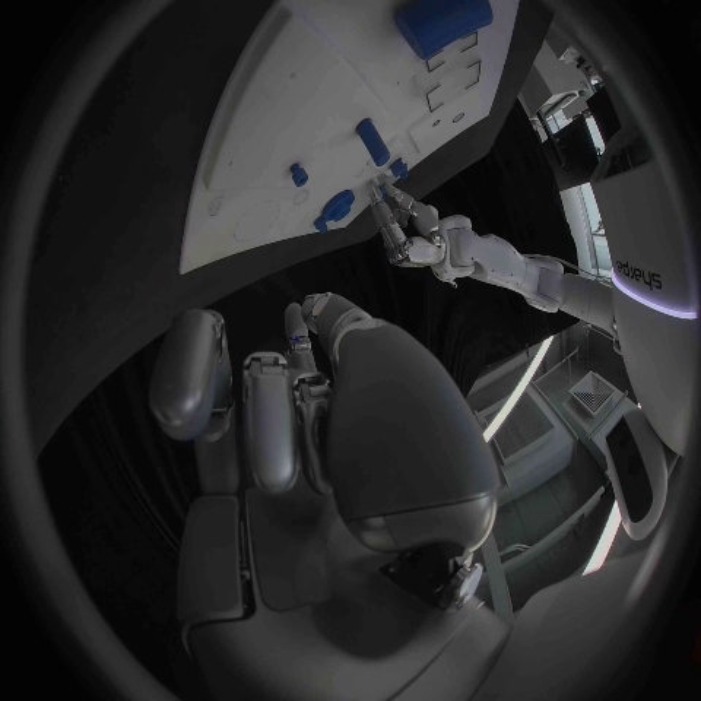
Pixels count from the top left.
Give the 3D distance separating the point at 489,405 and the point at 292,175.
About 3329 mm apart.
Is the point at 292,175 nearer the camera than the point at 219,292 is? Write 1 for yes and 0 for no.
1
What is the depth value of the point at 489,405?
Roughly 2470 mm from the viewpoint.
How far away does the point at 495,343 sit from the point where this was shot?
About 1369 mm from the camera.
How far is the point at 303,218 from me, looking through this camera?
About 269 mm.
